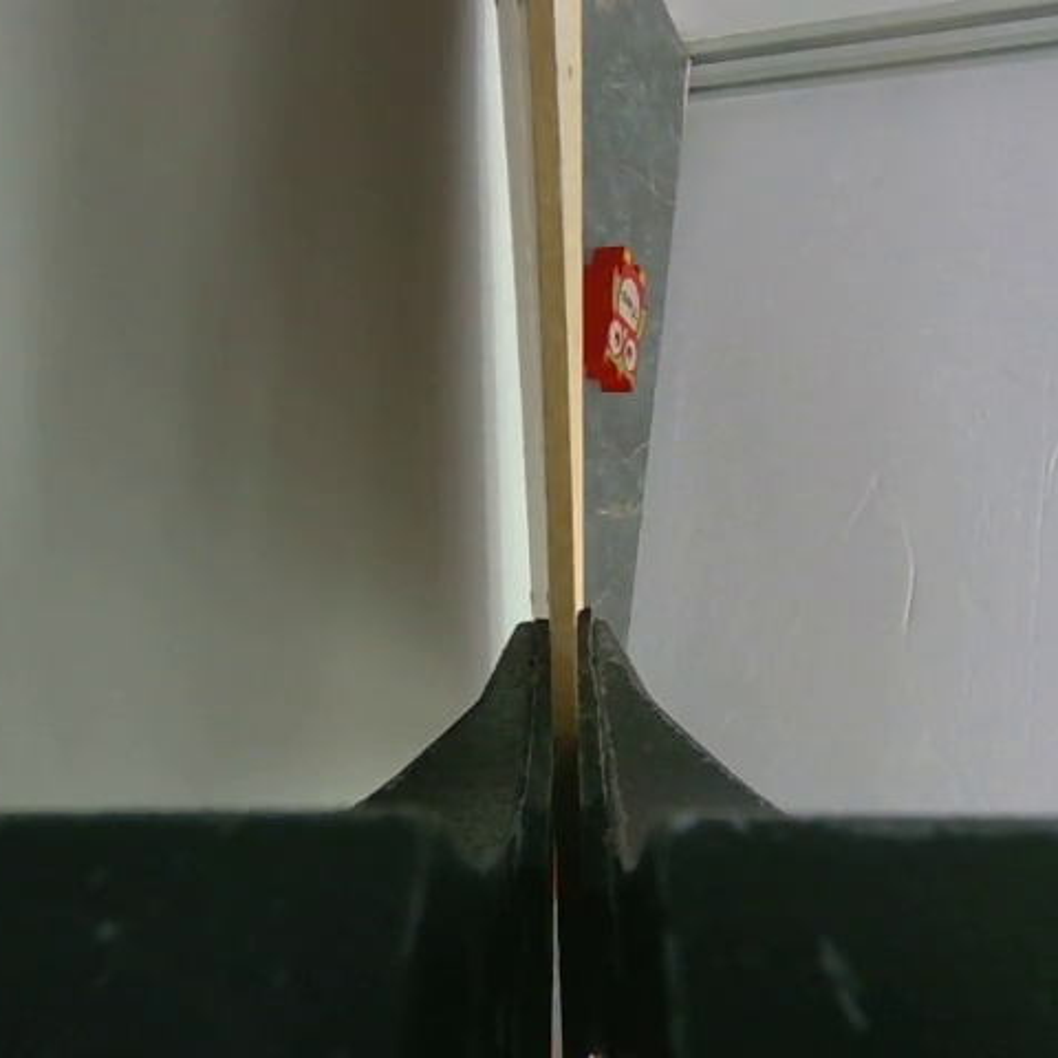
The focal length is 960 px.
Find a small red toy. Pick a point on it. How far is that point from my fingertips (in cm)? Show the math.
Where the fingertips would meet: at (569, 639), depth ≈ 15.0 cm
Small red toy: at (613, 274), depth ≈ 50.0 cm
Forward = object depth - fingertip depth = 50.0 - 15.0 = 35.0 cm
Right of the fingertips ≈ 2.0 cm
Down from the fingertips ≈ -15.2 cm
Straight-line distance = √(forward² + right² + down²) = √(35.0² + 2.0² + (-15.2)²) = 38.2 cm
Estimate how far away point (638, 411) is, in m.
0.59
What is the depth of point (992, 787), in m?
0.54
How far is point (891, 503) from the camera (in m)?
0.59
